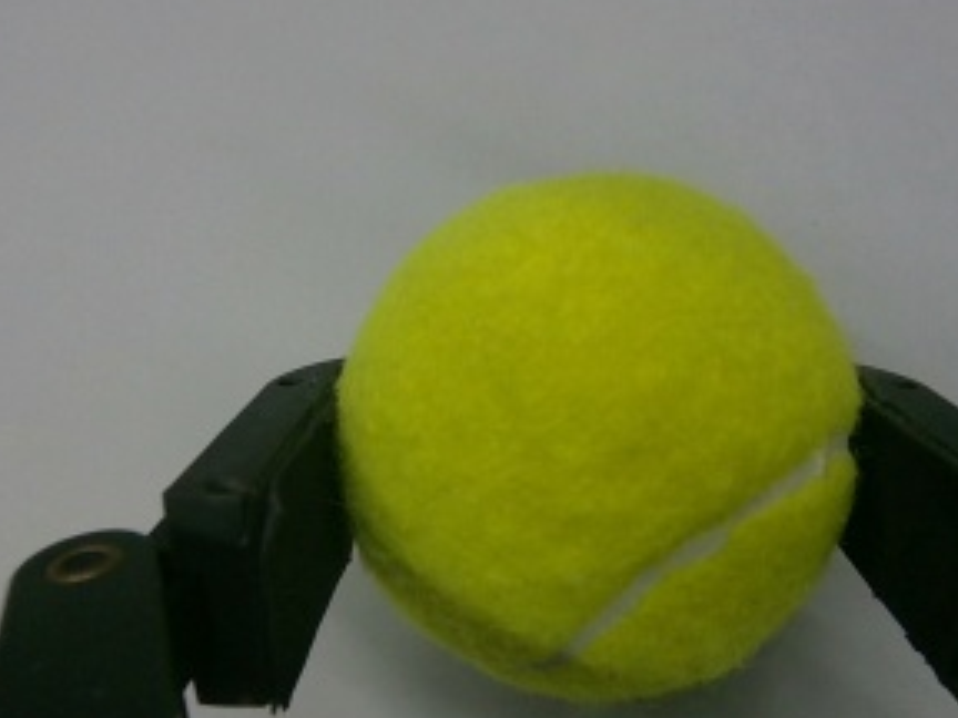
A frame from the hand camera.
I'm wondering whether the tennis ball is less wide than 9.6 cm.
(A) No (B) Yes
B

